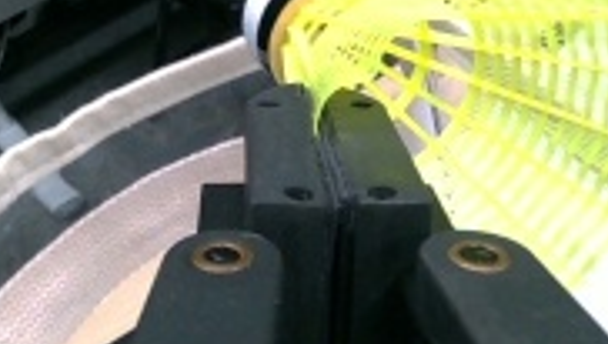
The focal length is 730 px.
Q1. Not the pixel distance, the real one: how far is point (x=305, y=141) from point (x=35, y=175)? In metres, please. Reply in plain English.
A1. Looks like 0.103 metres.

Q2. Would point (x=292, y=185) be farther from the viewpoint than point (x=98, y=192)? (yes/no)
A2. no

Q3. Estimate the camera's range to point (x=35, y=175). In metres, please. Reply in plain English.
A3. I'd say 0.177 metres.

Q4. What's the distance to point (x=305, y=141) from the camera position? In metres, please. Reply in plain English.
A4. Estimated at 0.099 metres.

